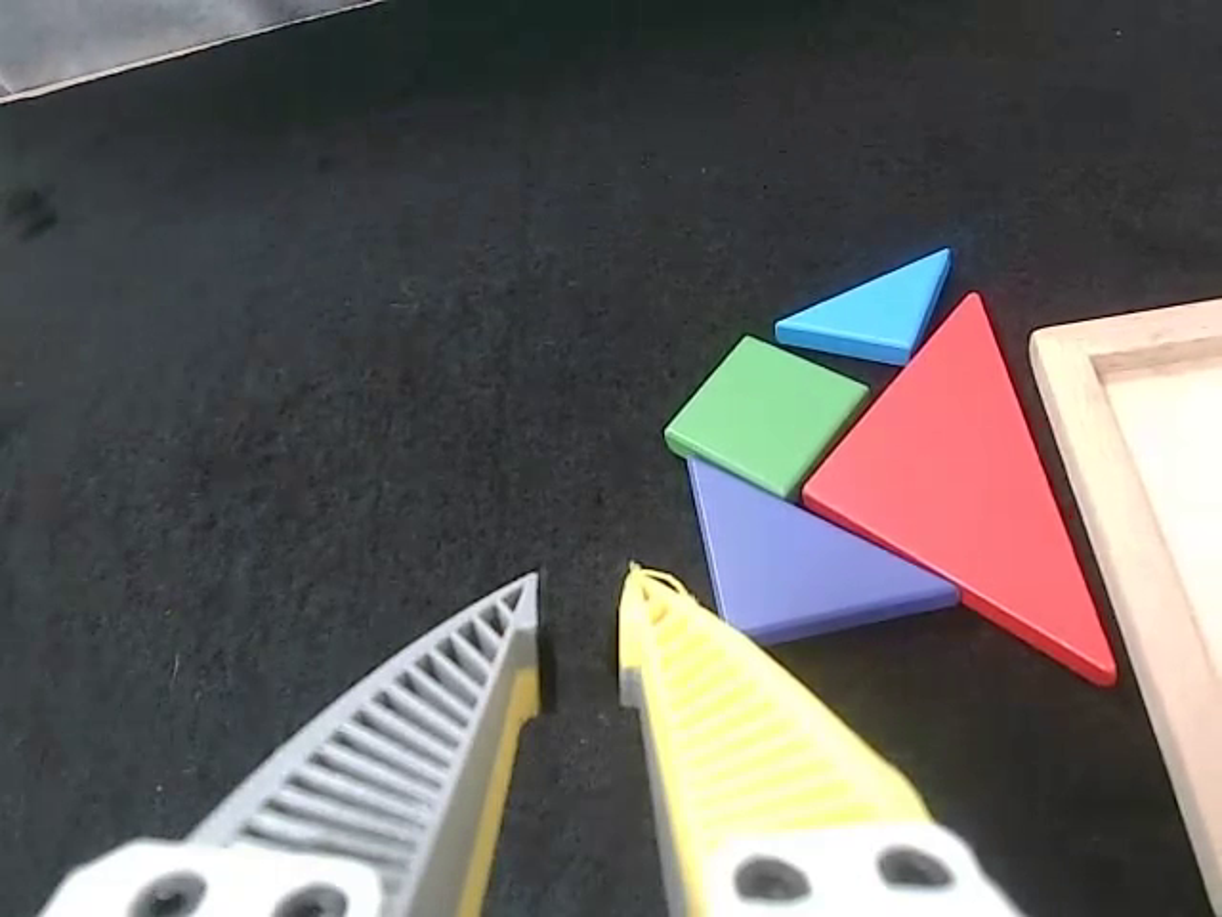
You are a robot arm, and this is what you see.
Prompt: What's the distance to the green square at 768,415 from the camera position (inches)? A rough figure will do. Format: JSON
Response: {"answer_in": 8}

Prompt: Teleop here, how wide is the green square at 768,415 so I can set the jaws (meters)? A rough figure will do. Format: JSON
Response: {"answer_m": 0.03}

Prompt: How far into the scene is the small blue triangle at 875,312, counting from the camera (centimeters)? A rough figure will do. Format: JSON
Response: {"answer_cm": 22}

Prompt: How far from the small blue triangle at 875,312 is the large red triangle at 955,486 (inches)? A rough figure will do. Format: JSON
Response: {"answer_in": 2}

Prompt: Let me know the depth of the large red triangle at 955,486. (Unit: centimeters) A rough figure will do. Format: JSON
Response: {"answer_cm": 19}

